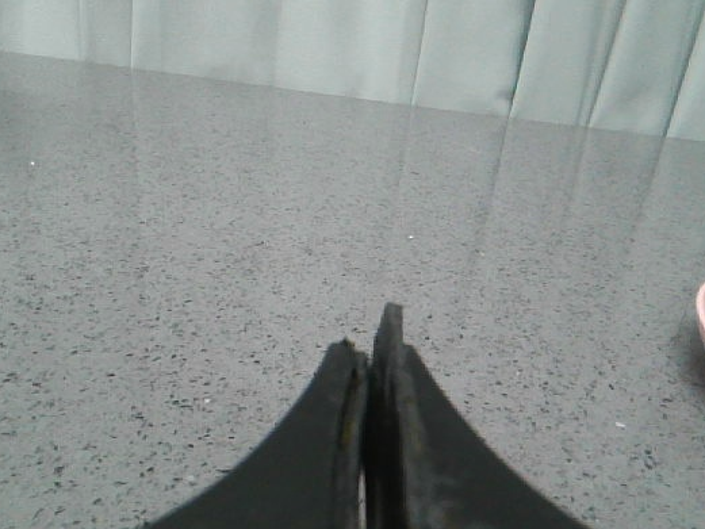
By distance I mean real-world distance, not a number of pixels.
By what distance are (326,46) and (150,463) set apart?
60.9 cm

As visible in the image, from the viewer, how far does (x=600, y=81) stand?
75.2cm

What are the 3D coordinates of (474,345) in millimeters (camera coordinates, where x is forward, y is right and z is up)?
(300, 55, -37)

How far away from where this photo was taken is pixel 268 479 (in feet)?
0.245

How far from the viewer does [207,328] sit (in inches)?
11.41

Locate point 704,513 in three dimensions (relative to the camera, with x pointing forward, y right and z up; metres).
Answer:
(0.221, 0.117, -0.083)

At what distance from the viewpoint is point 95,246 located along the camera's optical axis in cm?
34.6

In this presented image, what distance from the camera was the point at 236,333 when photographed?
0.288 meters

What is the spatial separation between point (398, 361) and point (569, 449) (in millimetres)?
159

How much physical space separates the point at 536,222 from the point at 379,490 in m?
0.381

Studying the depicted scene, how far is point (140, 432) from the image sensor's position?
228 millimetres

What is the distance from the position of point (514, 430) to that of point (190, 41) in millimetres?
630

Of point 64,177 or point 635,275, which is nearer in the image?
point 635,275

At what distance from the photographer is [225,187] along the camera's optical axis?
1.467 feet

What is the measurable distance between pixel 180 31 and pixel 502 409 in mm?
622

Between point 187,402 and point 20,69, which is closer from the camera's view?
point 187,402

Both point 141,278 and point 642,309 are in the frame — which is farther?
point 642,309

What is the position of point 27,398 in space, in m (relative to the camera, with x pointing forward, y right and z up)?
(0.238, -0.112, -0.046)

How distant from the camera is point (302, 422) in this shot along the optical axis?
91 mm

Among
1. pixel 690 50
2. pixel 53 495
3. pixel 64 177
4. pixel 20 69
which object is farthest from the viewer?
pixel 690 50

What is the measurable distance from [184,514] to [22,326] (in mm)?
240

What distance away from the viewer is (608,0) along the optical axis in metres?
0.711

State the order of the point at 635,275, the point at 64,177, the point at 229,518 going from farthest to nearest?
1. the point at 64,177
2. the point at 635,275
3. the point at 229,518
